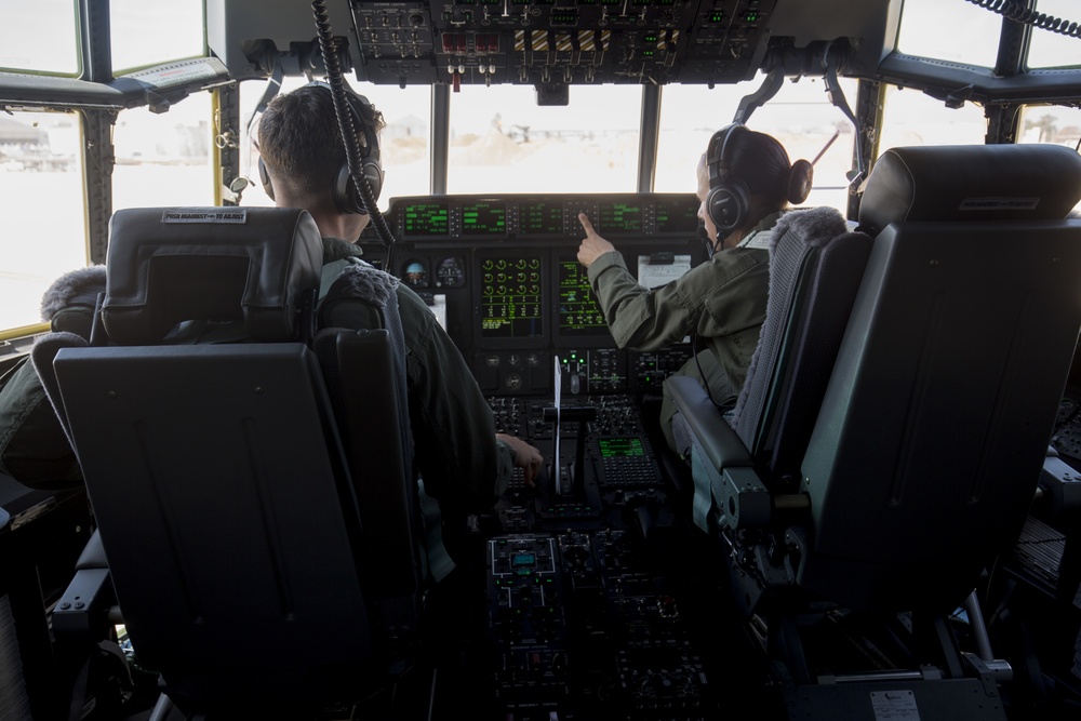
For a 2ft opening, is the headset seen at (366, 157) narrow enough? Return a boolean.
True
